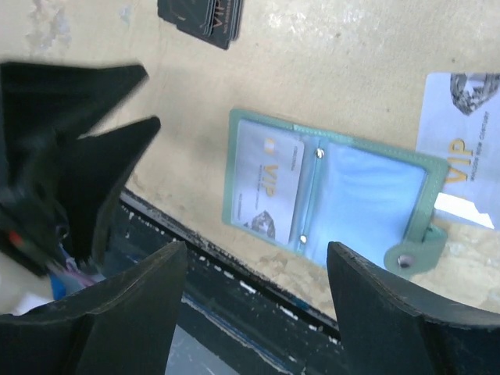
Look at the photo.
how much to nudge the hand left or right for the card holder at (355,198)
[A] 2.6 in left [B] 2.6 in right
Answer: [B]
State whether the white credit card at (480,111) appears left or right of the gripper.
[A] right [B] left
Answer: [A]
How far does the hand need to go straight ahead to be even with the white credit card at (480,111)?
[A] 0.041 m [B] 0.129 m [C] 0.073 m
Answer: [C]
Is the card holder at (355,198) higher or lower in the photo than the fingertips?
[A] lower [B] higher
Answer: [B]
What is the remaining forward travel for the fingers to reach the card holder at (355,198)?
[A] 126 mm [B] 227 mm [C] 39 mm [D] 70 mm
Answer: [D]
